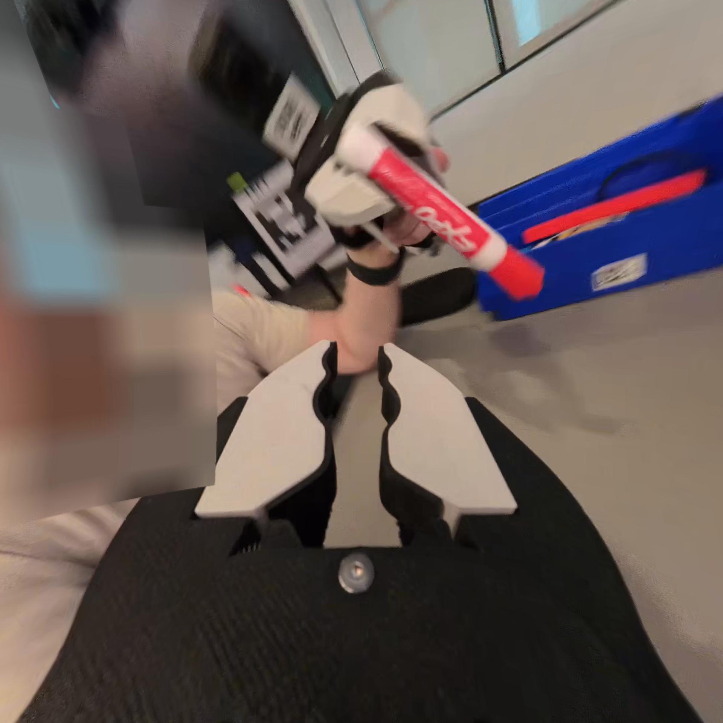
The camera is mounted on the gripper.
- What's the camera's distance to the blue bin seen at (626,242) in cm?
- It's roughly 32 cm from the lens.
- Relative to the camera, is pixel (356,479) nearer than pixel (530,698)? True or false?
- False
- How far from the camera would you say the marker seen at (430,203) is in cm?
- The marker seen at (430,203) sits about 14 cm away.
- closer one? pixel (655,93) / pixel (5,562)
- Going with pixel (5,562).
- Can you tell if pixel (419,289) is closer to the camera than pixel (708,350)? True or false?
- False
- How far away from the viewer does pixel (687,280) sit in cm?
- Maybe 34 cm.
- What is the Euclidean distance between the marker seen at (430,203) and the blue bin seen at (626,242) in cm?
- They're about 31 cm apart.
